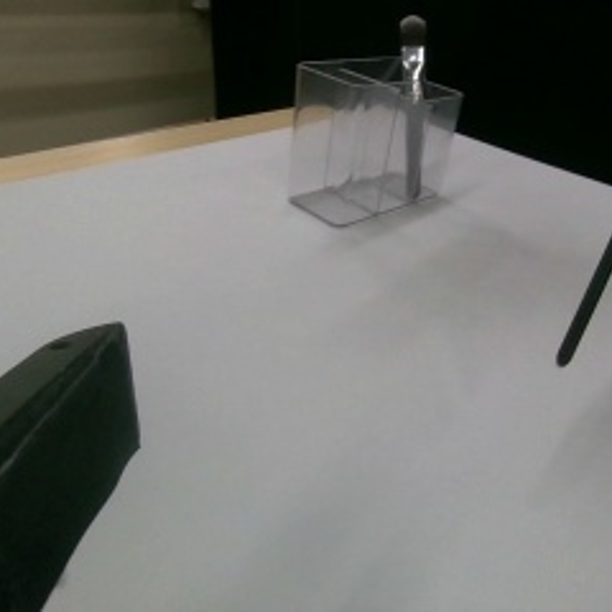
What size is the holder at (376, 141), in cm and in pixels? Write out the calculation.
Physical size: about 12.8 cm
Edges: (369, 218), (381, 58)
Size in pixels = sqrt((381 - 369)^2 + (218 - 58)^2) = 160 px
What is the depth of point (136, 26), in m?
1.512
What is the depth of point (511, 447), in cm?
24.5
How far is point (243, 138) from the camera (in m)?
0.524
